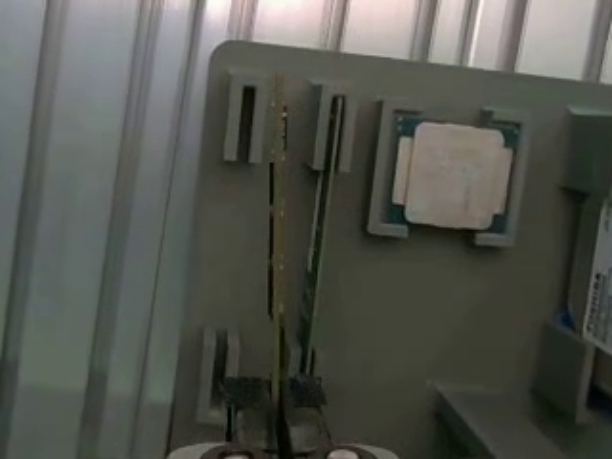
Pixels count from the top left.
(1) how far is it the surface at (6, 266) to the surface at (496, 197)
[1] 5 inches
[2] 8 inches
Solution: 2
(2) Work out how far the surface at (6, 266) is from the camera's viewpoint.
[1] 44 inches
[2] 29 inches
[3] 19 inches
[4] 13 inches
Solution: 4
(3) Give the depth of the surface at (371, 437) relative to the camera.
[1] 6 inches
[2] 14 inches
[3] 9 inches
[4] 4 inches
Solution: 2
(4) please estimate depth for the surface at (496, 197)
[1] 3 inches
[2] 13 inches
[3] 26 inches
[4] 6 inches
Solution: 2
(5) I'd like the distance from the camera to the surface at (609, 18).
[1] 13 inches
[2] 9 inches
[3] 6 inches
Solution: 1
